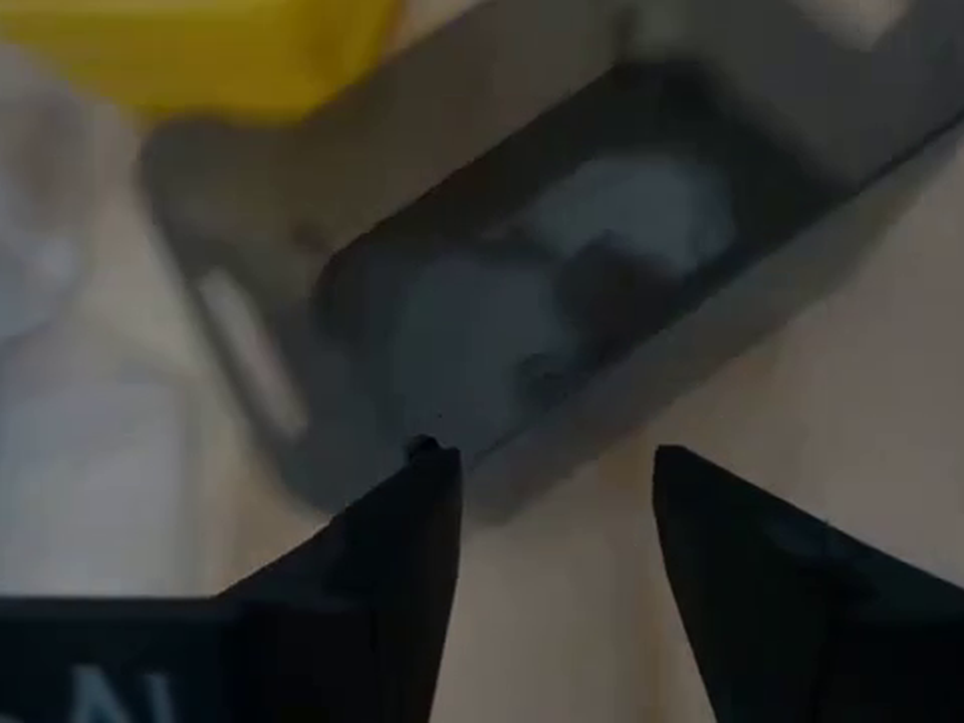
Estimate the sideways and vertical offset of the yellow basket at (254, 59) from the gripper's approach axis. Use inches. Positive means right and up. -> -4.1, 3.2
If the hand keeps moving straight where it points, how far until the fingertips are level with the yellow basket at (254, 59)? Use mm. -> 162
